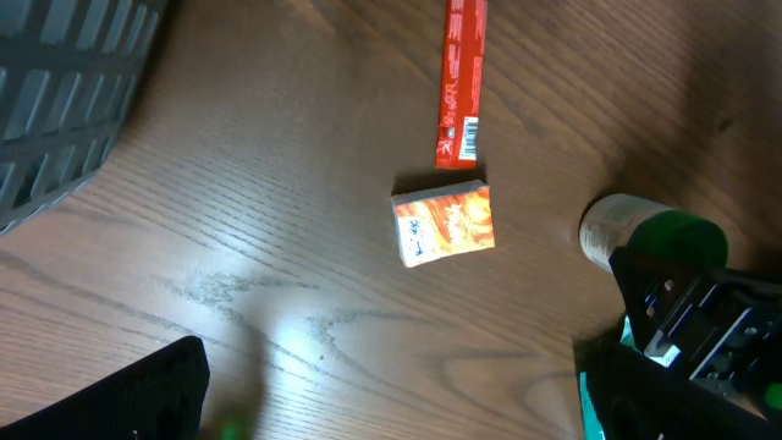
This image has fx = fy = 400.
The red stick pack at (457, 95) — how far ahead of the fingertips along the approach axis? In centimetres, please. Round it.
about 23 centimetres
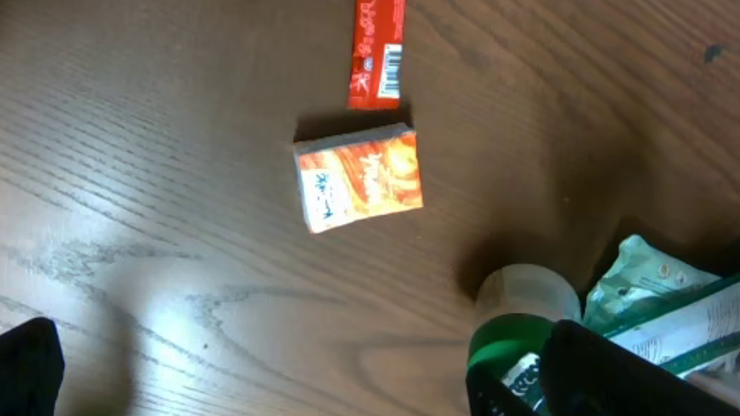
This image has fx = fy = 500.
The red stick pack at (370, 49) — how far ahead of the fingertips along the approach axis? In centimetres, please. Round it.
about 23 centimetres
